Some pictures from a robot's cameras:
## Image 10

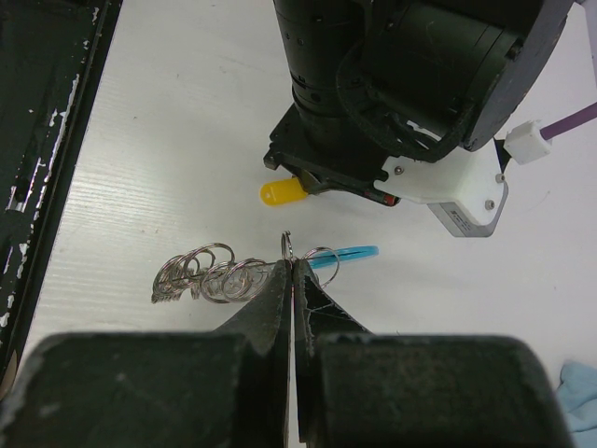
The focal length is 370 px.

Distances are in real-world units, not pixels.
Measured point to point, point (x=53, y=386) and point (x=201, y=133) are 0.316 m apart.
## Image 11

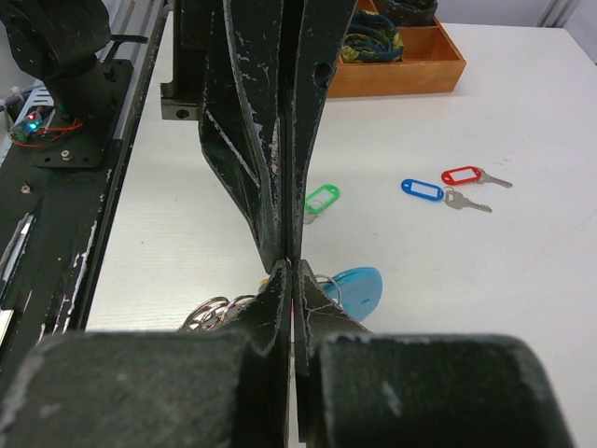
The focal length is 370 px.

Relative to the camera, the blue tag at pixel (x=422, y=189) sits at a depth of 0.412 m.
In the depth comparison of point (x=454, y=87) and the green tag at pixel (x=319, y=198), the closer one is the green tag at pixel (x=319, y=198).
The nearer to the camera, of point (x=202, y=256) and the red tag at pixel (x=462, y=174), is point (x=202, y=256).
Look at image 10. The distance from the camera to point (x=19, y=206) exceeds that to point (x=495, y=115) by 0.119 m.
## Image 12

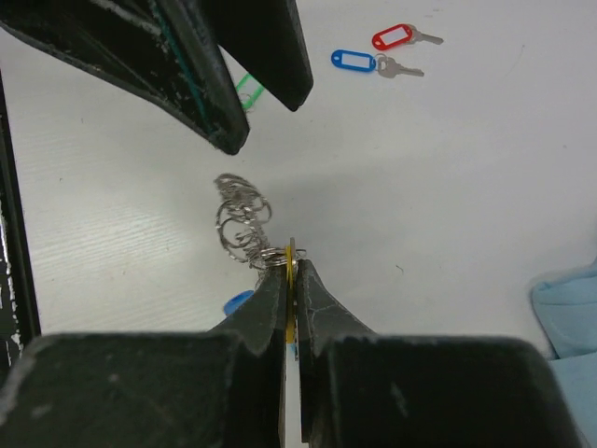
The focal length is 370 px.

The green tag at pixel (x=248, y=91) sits 0.357 m from the camera.
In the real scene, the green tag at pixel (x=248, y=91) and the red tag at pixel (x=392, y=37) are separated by 0.174 m, point to point.
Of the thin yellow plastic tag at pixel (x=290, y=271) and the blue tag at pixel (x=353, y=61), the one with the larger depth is the blue tag.
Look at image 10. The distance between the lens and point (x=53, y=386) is 0.032 m.
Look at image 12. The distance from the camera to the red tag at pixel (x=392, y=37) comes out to 0.397 m.
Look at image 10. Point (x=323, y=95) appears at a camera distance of 0.188 m.
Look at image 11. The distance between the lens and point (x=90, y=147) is 0.400 m.
